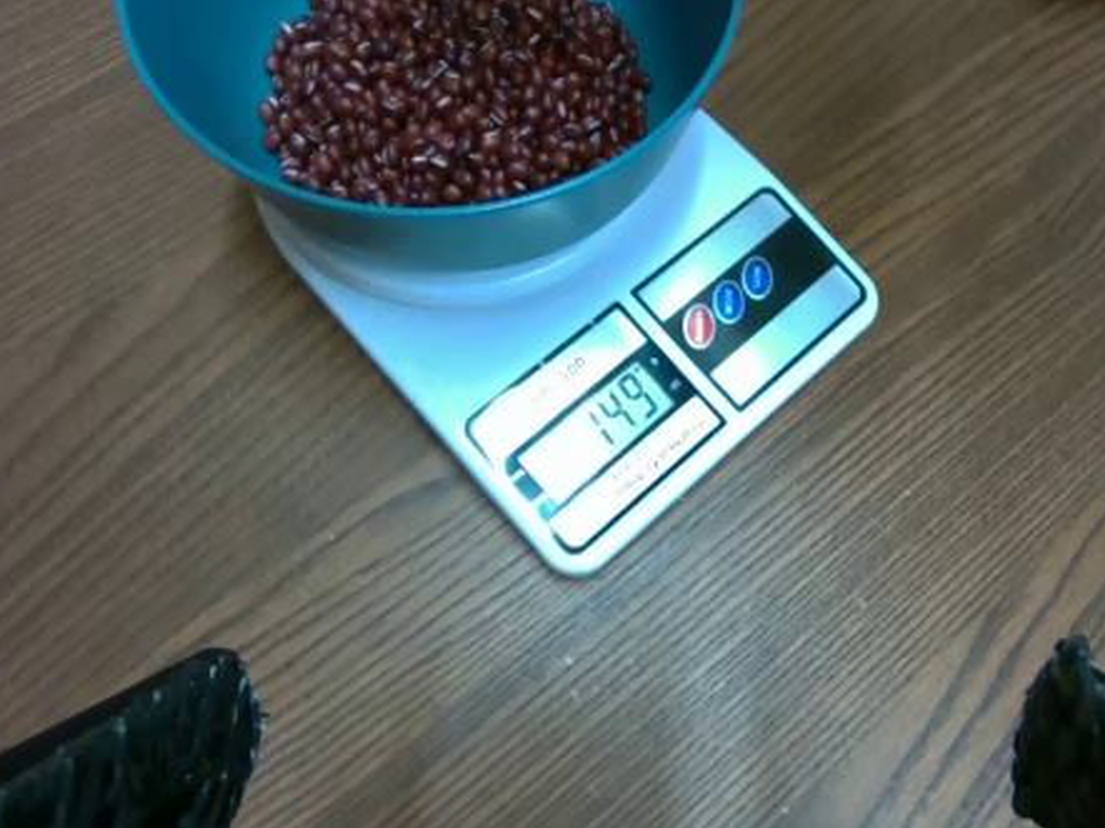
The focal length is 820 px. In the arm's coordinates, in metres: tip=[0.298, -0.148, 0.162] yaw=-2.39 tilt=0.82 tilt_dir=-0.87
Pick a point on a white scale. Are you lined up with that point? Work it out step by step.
White scale: at (596, 361)
Going straight down, the gripper lands at: (618, 712)
Error right in the image ≈ -0.011 m
Error up in the image ≈ 0.109 m
Image right, in the arm's axes = (cos(yaw), sin(yaw)) = (cos(-2.39), sin(-2.39)) = (-0.731, -0.683)
Image up, in the arm's axes = (-sin(yaw), cos(yaw)) = (0.683, -0.731)
Move = error right × image right + error up × image up = -0.011 × (-0.731, -0.683) + 0.109 × (0.683, -0.731) = (0.082, -0.072) m
Target = tip + move = (0.298, -0.148) + (0.082, -0.072) = (0.380, -0.220) m
Distance to move = √(0.082² + (-0.072)²) = 0.109 m
Lined up (within 0.02 m)? 0.109 ≥ 0.02, so no
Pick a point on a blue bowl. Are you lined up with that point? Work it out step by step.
Blue bowl: at (203, 6)
Going straight down, the gripper lands at: (618, 712)
Error right in the image ≈ -0.131 m
Error up in the image ≈ 0.194 m
Image right, in the arm's axes = (cos(yaw), sin(yaw)) = (cos(-2.39), sin(-2.39)) = (-0.731, -0.683)
Image up, in the arm's axes = (-sin(yaw), cos(yaw)) = (0.683, -0.731)
Move = error right × image right + error up × image up = -0.131 × (-0.731, -0.683) + 0.194 × (0.683, -0.731) = (0.228, -0.052) m
Target = tip + move = (0.298, -0.148) + (0.228, -0.052) = (0.526, -0.200) m
Distance to move = √(0.228² + (-0.052)²) = 0.234 m
Lined up (within 0.02 m)? 0.234 ≥ 0.02, so no
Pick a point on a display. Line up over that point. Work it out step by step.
Display: at (626, 406)
Going straight down, the gripper lands at: (618, 712)
Error right in the image ≈ 0.000 m
Error up in the image ≈ 0.095 m
Image right, in the arm's axes = (cos(yaw), sin(yaw)) = (cos(-2.39), sin(-2.39)) = (-0.731, -0.683)
Image up, in the arm's axes = (-sin(yaw), cos(yaw)) = (0.683, -0.731)
Move = error right × image right + error up × image up = 0.000 × (-0.731, -0.683) + 0.095 × (0.683, -0.731) = (0.065, -0.069) m
Target = tip + move = (0.298, -0.148) + (0.065, -0.069) = (0.363, -0.217) m
Distance to move = √(0.065² + (-0.069)²) = 0.095 m
Lined up before the move (within 0.02 m)? 0.095 ≥ 0.02, so no
